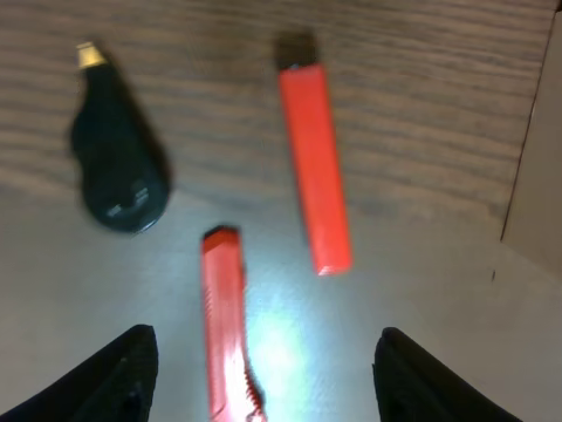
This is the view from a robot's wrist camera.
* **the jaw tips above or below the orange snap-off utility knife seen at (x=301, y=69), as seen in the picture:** Below.
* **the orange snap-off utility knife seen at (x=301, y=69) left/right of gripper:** Right.
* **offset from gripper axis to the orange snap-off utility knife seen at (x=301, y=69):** Right 1.8 centimetres / up 5.3 centimetres.
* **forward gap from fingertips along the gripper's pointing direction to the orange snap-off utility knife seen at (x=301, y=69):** 11.8 centimetres.
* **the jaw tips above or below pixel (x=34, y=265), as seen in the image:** Below.
